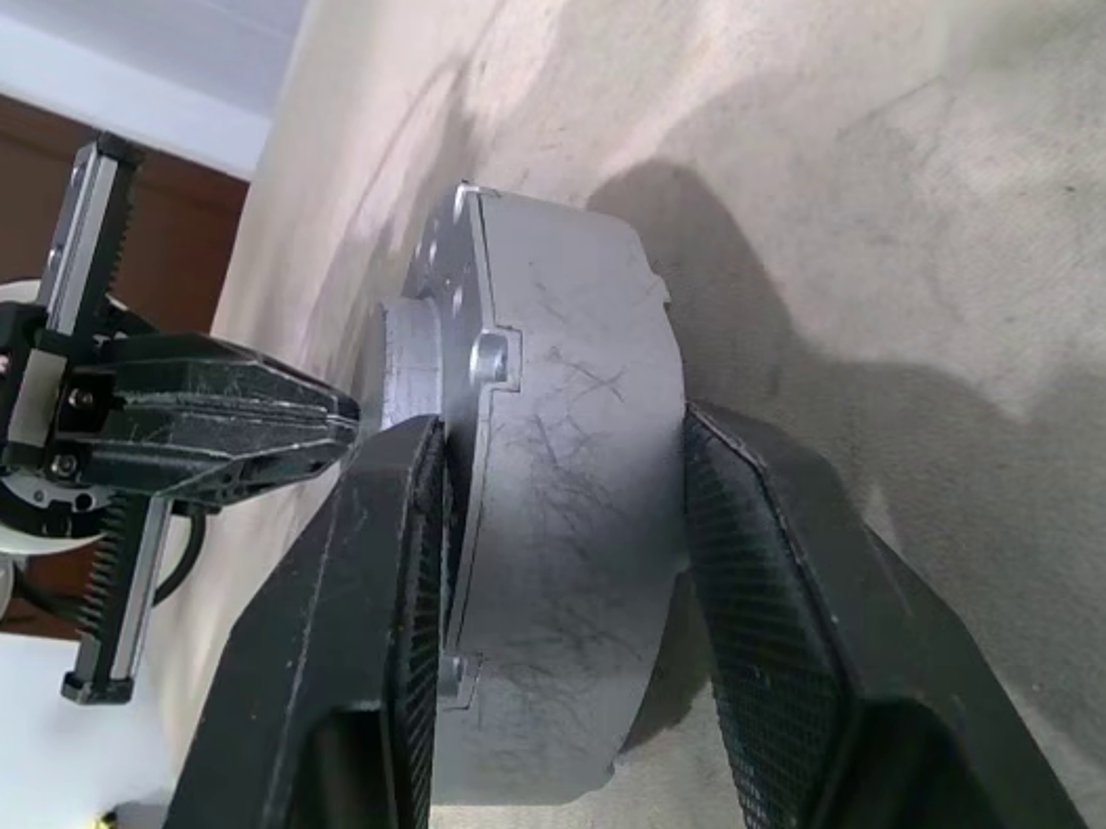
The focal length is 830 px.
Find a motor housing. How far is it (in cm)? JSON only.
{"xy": [561, 553], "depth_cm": 9.0}
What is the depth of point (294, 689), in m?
0.060
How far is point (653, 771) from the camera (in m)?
0.112
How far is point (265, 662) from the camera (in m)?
0.063
